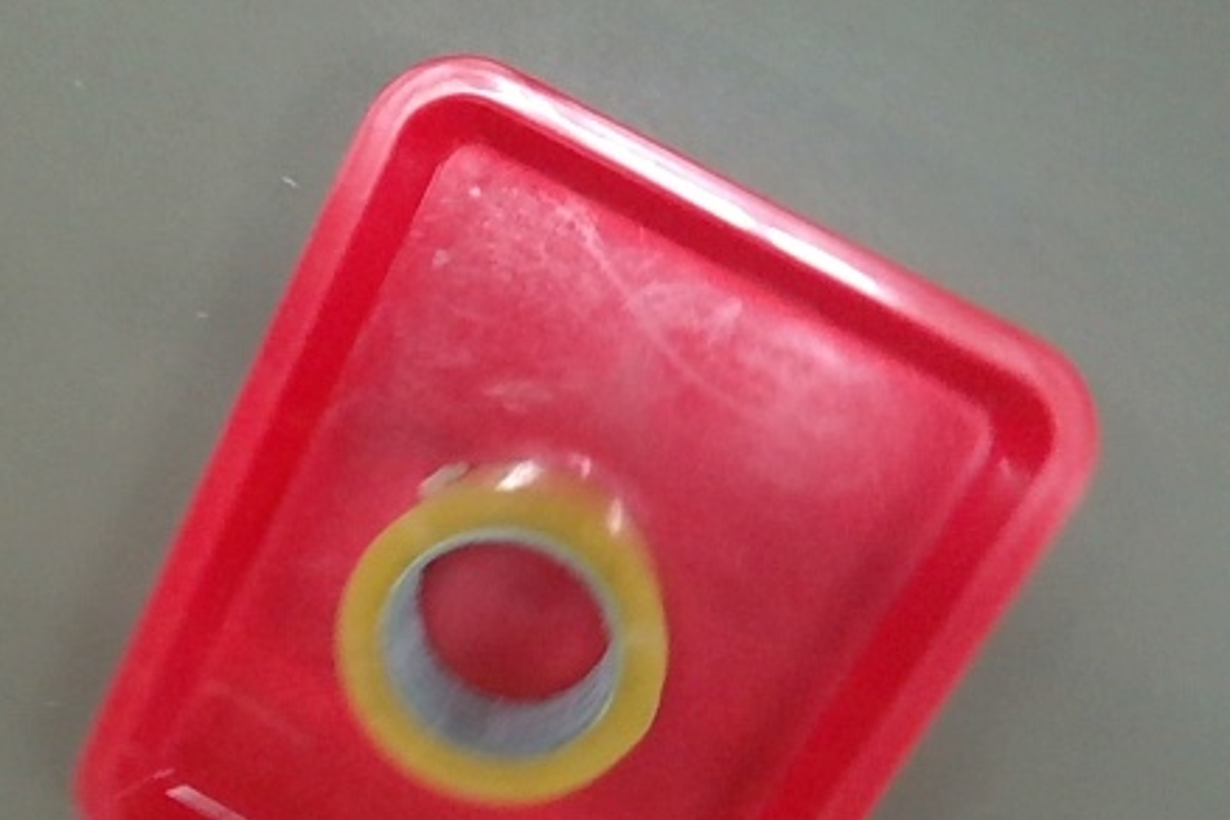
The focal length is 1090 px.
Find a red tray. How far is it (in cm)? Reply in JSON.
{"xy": [846, 456], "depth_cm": 38.5}
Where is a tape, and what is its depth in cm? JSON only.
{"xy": [470, 742], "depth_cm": 38.4}
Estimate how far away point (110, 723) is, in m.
0.418
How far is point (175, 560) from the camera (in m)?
0.401
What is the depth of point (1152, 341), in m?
0.364
